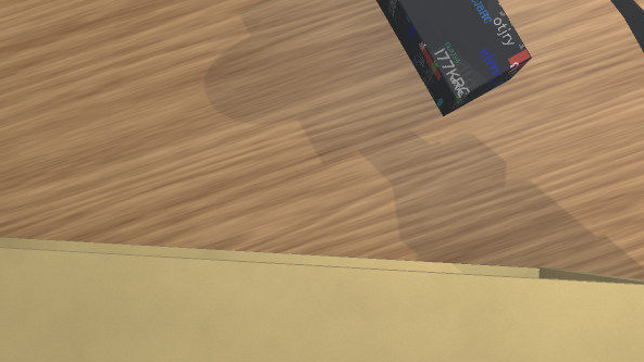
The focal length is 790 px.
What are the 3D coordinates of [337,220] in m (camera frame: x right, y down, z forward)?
(0.012, 0.030, 0.608)

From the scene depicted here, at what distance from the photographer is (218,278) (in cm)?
35.4

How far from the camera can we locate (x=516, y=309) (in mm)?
349

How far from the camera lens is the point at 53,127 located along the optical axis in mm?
622

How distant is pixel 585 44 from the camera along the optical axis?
2.008ft

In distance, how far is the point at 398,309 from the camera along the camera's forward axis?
13.80 inches

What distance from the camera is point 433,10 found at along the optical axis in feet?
1.778

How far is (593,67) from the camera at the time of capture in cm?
61.0

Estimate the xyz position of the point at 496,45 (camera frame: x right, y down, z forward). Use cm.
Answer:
(12.1, -9.4, 53.8)

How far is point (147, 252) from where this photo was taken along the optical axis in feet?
1.959

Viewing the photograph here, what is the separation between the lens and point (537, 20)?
0.615m
